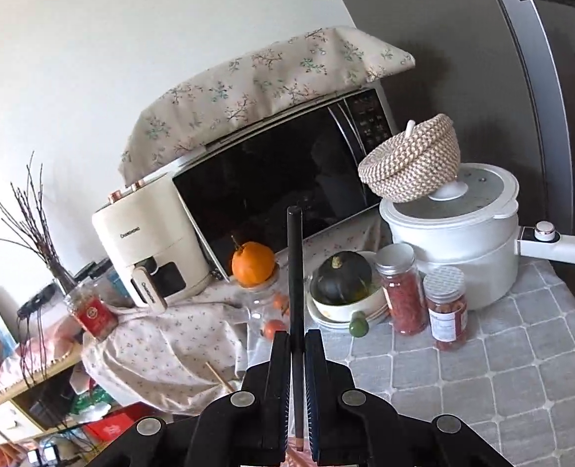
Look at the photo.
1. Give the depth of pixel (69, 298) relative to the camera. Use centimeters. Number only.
65.5
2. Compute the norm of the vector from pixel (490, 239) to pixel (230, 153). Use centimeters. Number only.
45.8
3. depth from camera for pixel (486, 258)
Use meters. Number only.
0.360
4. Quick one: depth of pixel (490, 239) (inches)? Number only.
13.7
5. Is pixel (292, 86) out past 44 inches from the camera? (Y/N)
N.
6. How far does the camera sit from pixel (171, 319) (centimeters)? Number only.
65.5
